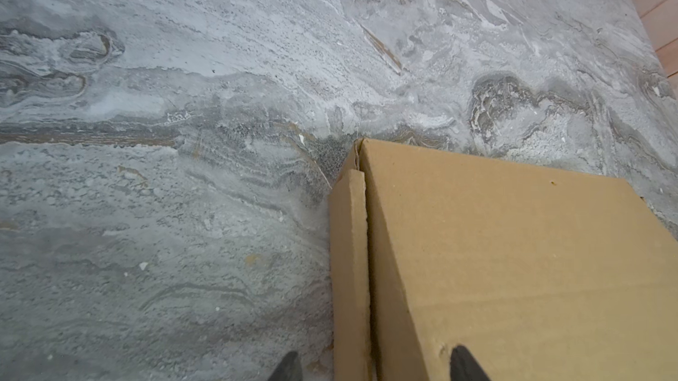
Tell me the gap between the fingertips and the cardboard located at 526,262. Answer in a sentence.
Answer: The separation between the fingertips and the cardboard located at 526,262 measures 10.8 cm.
